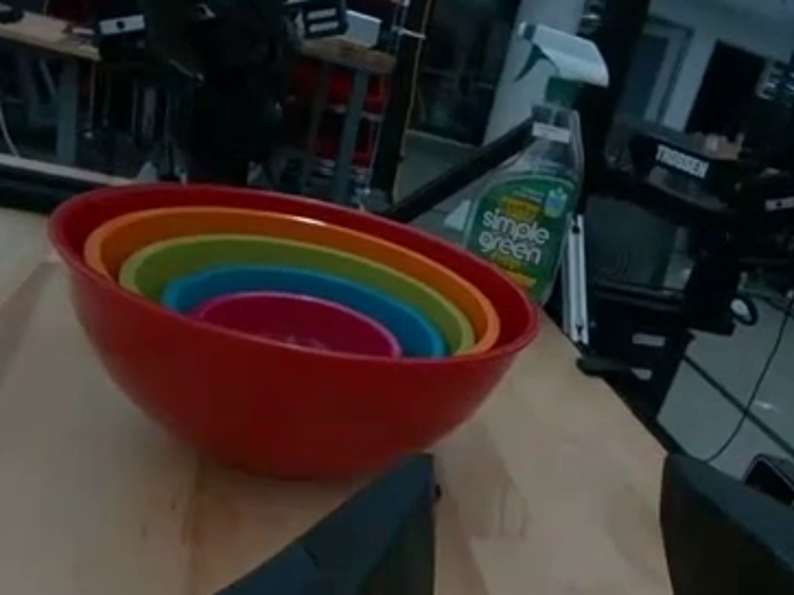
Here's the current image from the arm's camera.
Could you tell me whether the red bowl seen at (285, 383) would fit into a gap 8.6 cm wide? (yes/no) No.
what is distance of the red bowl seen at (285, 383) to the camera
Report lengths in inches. The camera is 11.8 in from the red bowl seen at (285, 383).
